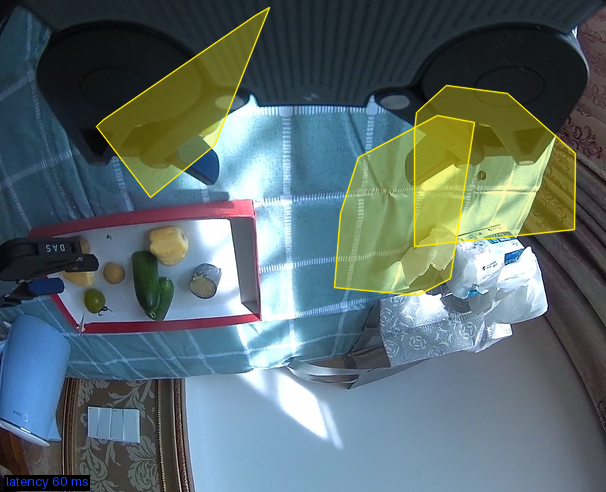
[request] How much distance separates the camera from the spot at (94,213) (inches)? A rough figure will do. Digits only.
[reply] 10
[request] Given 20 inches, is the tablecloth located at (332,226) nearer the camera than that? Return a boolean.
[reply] True
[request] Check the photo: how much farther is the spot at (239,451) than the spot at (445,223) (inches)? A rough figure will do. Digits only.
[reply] 6
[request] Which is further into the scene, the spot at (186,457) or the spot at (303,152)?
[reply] spot at (186,457)
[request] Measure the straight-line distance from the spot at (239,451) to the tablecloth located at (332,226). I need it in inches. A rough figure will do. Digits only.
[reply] 23
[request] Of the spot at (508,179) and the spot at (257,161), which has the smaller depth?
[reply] spot at (257,161)
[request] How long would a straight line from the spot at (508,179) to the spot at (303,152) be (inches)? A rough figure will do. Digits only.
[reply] 13
